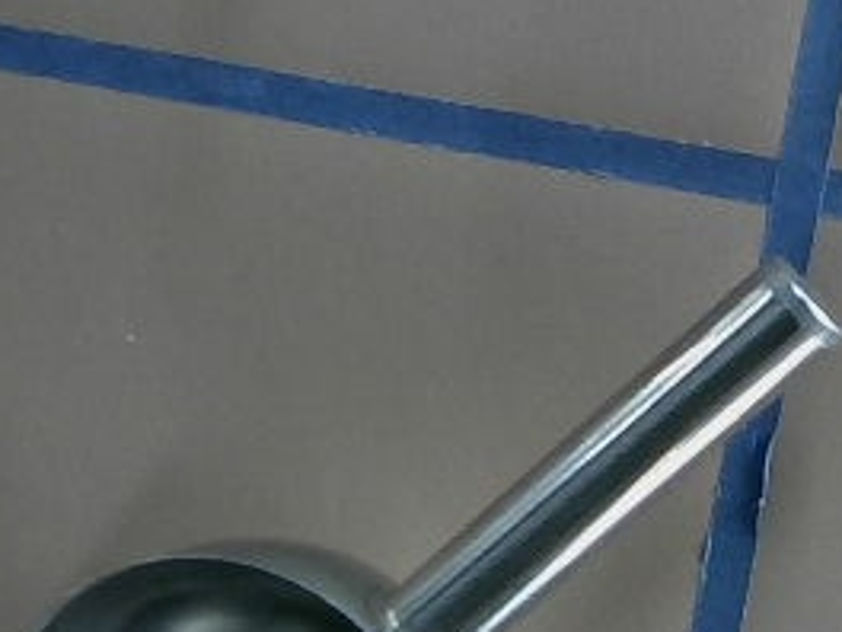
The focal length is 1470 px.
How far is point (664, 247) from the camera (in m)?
0.306
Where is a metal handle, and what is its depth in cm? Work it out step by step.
Pixel: (728, 368)
Edge pixels: (575, 432), (636, 502)
Size in the image = √((636 − 575)² + (502 − 432)²) = 93 px
True size ≈ 1.6 cm
Depth = focal length × true size / size in the image = 1470 × 1.6 / 93 = 25.3 cm
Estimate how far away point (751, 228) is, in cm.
30.5
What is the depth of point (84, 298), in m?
0.317
